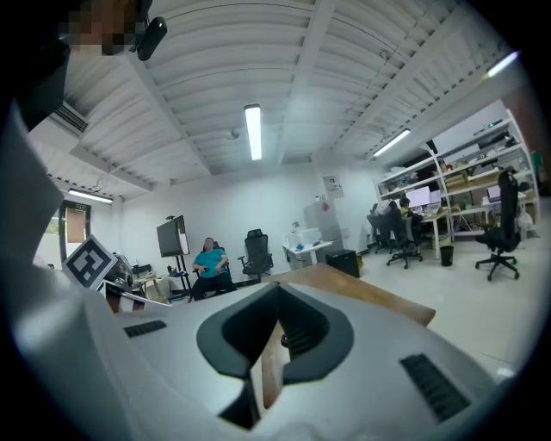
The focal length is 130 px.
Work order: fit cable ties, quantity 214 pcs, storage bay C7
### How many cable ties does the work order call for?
The work order calls for 214 pcs of cable ties.

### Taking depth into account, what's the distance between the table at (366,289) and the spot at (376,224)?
Approximately 8.2ft.

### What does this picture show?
It shows a fisheye view past a gripper's dark jaws into a bright white office or workshop with desks, chairs, shelves and a few people.

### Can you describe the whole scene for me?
Your gripper's dark jaws are in the foreground, with a wooden tabletop just beyond them. Behind is a white room with strip lights on the ceiling, a person in a blue-green top seated near a screen on a stand, and an empty office chair. On the right are desks with monitors, more office chairs and tall shelves holding assorted items.

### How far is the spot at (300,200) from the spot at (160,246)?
10.3ft

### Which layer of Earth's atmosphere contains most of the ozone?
The stratosphere

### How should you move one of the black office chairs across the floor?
Roll it gently by its backrest.

